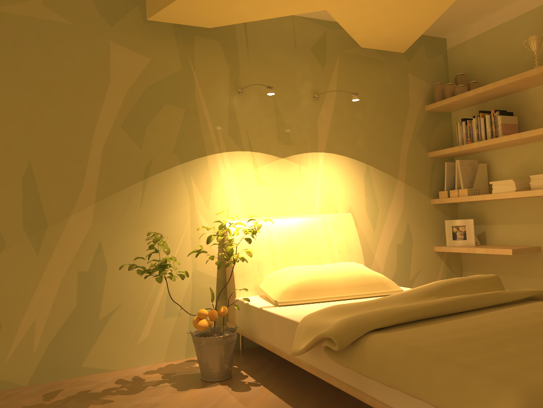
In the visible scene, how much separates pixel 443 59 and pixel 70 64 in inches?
120

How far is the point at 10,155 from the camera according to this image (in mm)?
2709

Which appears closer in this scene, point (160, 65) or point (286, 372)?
point (286, 372)

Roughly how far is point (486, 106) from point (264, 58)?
1.86 meters

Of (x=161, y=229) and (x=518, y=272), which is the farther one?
(x=518, y=272)

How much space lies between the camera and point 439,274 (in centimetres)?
400

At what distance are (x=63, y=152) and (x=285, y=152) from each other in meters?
1.49

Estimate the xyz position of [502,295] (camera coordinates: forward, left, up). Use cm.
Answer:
(212, -104, -41)

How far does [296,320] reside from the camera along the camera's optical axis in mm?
2238

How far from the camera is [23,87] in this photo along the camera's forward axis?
2.76m

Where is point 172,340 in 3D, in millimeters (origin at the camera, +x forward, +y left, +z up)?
(3033, 641, -881)

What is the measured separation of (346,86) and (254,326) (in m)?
2.03

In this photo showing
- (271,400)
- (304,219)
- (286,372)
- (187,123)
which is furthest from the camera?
(304,219)

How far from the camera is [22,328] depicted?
269cm

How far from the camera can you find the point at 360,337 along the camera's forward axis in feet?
5.69

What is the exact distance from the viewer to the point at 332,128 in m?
3.63

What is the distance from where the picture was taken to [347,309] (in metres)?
2.13

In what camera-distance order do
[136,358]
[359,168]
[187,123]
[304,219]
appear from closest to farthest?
[136,358] < [187,123] < [304,219] < [359,168]

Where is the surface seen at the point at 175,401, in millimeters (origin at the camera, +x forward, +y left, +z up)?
(2317, 474, -973)

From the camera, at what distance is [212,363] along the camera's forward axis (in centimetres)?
256

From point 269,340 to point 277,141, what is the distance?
1496mm

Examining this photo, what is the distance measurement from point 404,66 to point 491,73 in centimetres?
68

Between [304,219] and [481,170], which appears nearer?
[304,219]
